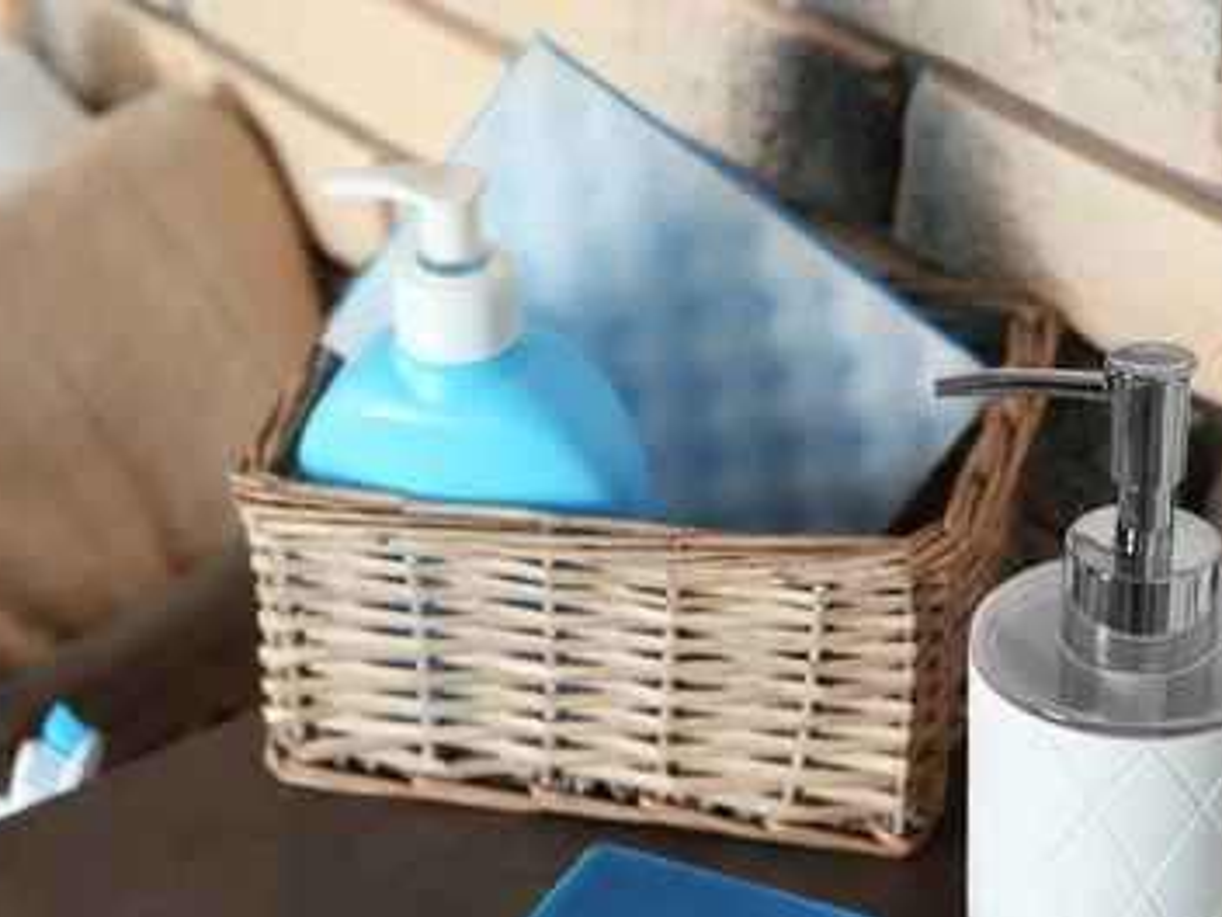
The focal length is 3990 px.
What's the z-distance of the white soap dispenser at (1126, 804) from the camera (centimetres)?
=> 85.1 centimetres.
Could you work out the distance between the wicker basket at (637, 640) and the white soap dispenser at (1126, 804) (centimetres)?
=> 16.4 centimetres.
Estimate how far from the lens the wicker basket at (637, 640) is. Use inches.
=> 38.4 inches.
